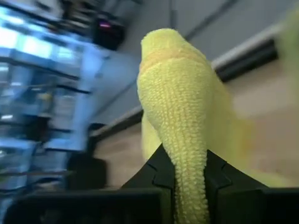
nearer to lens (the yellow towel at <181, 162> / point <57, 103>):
The yellow towel at <181, 162>
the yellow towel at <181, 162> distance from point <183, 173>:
0.4 cm
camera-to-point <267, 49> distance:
20.7 cm
